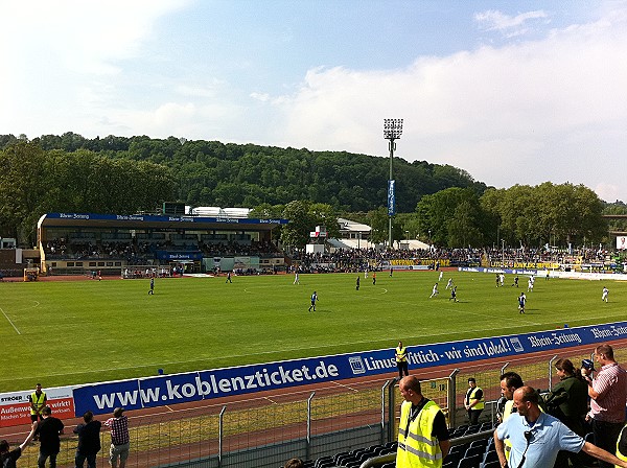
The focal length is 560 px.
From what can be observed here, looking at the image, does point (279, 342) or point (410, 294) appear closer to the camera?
point (279, 342)

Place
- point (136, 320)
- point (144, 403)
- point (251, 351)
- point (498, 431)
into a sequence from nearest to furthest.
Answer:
point (498, 431) < point (144, 403) < point (251, 351) < point (136, 320)

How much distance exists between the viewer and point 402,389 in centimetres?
556

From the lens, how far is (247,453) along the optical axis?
1146 centimetres

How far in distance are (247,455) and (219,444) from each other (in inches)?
29.6

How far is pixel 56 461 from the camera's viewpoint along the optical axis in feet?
39.1

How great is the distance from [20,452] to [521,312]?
3349 centimetres

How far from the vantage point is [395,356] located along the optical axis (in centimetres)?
1880

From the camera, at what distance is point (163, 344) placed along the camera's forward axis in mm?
26266

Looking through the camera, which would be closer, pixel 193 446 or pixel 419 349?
pixel 193 446

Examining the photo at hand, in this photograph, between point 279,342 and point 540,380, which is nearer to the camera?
point 540,380

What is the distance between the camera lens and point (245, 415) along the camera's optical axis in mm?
13359

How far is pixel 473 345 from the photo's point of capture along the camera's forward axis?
67.6ft

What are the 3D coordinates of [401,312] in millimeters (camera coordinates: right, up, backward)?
(5811, -5192, -36969)

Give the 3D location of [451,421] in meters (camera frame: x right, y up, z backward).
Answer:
(3.21, -4.34, -13.01)

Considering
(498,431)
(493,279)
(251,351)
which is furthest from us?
(493,279)

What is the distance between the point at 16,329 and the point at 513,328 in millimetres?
26779

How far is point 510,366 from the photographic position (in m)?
16.0

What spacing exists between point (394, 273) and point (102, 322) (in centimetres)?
5184

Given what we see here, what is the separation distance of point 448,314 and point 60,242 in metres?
56.6

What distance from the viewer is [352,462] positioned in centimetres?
912

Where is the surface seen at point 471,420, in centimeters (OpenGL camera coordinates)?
(366, -431, -1297)

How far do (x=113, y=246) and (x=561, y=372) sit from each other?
75.9 meters
